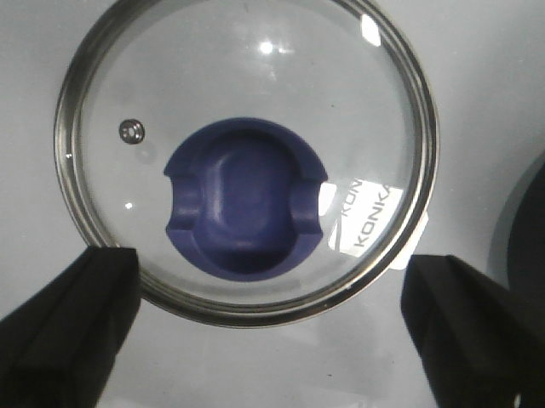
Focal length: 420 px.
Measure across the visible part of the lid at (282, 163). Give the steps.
True span ≈ 17.3 cm
Edge pixels: (57, 163), (435, 163)
Span in the image = 435 - 57 = 378 px
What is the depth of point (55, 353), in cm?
6.8
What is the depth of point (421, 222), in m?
0.207
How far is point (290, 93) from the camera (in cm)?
19.0
